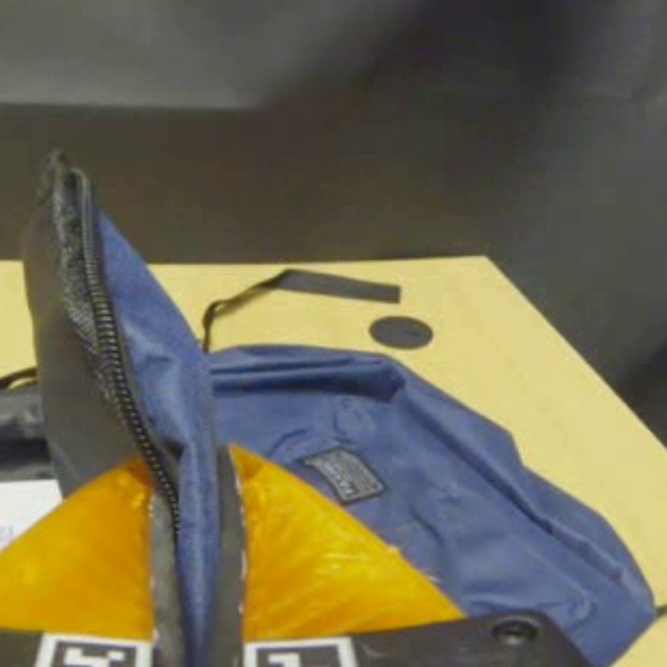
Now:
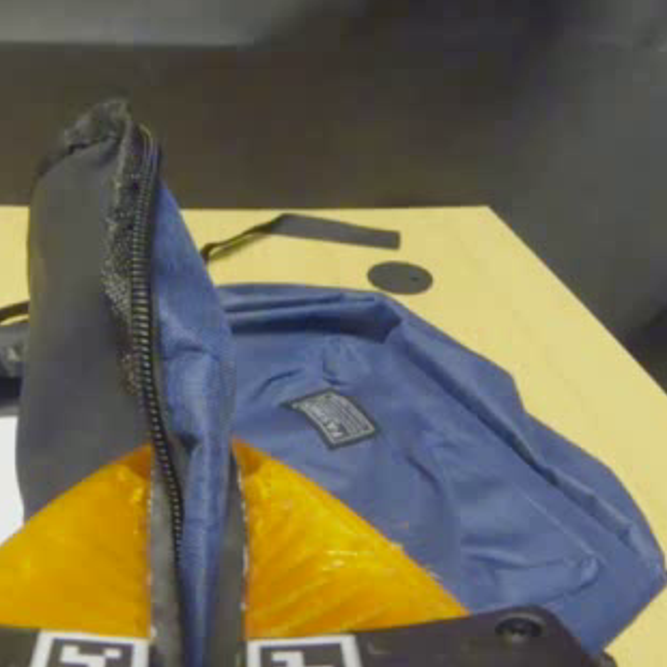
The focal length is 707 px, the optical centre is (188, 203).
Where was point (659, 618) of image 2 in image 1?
[649, 650]
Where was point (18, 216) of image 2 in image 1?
[14, 271]
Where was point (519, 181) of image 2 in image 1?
[516, 233]
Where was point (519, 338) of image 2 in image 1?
[517, 394]
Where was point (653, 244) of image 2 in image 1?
[646, 289]
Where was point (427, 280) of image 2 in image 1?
[427, 334]
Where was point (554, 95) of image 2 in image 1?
[550, 148]
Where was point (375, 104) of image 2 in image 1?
[375, 160]
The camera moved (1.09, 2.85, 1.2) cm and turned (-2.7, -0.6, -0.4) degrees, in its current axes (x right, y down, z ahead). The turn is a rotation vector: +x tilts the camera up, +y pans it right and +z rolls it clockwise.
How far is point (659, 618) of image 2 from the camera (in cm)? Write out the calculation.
Match in image 1: (649, 650)
Lens distortion: too large to triangulate
Depth by eye ≈ 21.6 cm
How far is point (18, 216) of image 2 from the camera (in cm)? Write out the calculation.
Match in image 1: (14, 271)
Lens distortion: too large to triangulate
Depth by eye ≈ 67.8 cm
